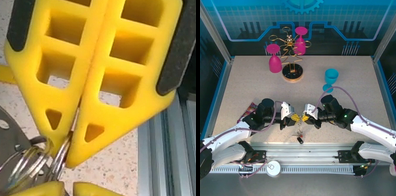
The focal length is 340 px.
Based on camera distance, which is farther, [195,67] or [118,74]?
[195,67]

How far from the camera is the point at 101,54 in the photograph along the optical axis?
92 millimetres

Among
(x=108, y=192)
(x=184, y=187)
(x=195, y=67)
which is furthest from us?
(x=195, y=67)

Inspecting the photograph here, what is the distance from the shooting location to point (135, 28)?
9.2 cm

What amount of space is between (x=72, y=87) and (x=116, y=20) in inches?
0.87

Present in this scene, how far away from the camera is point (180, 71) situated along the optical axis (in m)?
0.094

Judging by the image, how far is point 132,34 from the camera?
0.092 m

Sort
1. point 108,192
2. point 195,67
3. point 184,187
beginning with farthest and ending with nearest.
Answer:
point 195,67 > point 184,187 > point 108,192

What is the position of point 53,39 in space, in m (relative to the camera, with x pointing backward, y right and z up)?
(-0.093, -0.012, 0.016)

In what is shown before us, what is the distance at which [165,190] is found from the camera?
304 millimetres

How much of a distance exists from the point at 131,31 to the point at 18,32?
3.1 cm

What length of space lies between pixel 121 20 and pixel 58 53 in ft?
0.064

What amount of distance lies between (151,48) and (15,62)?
0.124ft

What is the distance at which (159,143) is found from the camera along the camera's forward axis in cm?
33.4

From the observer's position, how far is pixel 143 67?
0.094 metres

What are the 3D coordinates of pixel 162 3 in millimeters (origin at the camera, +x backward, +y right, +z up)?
(-91, 17, 25)

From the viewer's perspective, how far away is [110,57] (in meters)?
0.093

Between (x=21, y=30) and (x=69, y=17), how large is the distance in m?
0.014

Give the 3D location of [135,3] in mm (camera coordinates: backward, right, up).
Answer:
(-97, 11, 27)

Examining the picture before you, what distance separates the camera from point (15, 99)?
326 millimetres

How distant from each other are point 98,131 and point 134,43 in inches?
1.07

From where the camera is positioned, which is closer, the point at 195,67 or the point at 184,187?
the point at 184,187
